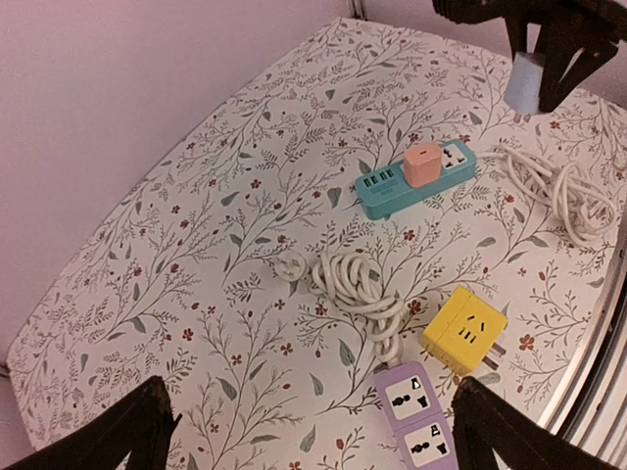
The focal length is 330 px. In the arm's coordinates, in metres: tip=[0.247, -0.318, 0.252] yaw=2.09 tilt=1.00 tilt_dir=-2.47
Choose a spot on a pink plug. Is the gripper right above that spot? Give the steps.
Pink plug: pixel (423, 157)
Where the gripper would land: (369, 408)
Gap right in the picture ~ 0.084 m
Gap up in the picture ~ 0.247 m
Picture right, in the arm's axes = (cos(yaw), sin(yaw)) = (cos(2.09), sin(2.09)) = (-0.496, 0.868)
Picture up, in the arm's axes = (-sin(yaw), cos(yaw)) = (-0.868, -0.496)
Move = gap right * picture right + gap up * picture up = 0.084 * (-0.496, 0.868) + 0.247 * (-0.868, -0.496) = (-0.256, -0.050) m
Goal = tip + move = (0.247, -0.318) + (-0.256, -0.050) = (-0.009, -0.368) m
Distance to move = sqrt((-0.256)**2 + (-0.050)**2) = 0.261 m
Lined up (within 0.02 m)? 0.261 >= 0.02, so no
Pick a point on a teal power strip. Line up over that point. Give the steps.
Teal power strip: pixel (384, 191)
Where the gripper would land: (369, 408)
Gap right in the picture ~ 0.037 m
Gap up in the picture ~ 0.239 m
Picture right, in the arm's axes = (cos(yaw), sin(yaw)) = (cos(2.09), sin(2.09)) = (-0.496, 0.868)
Picture up, in the arm's axes = (-sin(yaw), cos(yaw)) = (-0.868, -0.496)
Move = gap right * picture right + gap up * picture up = 0.037 * (-0.496, 0.868) + 0.239 * (-0.868, -0.496) = (-0.226, -0.086) m
Goal = tip + move = (0.247, -0.318) + (-0.226, -0.086) = (0.021, -0.404) m
Distance to move = sqrt((-0.226)**2 + (-0.086)**2) = 0.242 m
Lined up before moving (within 0.02 m)? 0.242 >= 0.02, so no
